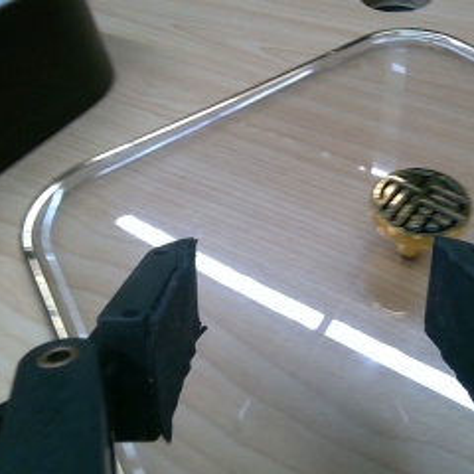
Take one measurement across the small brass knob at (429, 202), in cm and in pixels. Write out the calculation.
Physical size: about 3.1 cm
Opposite edges: (378, 227), (460, 188)
Size in the image = sqrt((460 - 378)^2 + (227 - 188)^2) = 91 px
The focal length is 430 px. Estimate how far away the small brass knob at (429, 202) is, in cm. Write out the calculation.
Depth = focal length * physical size / size in the image = 430 * 3.1 / 91 = 14.6 cm
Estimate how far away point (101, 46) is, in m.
0.244
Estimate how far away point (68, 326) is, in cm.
15.7
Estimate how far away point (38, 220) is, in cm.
19.2
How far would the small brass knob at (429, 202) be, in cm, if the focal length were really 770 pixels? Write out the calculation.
Depth = focal length * physical size / size in the image = 770 * 3.1 / 91 = 26.2 cm
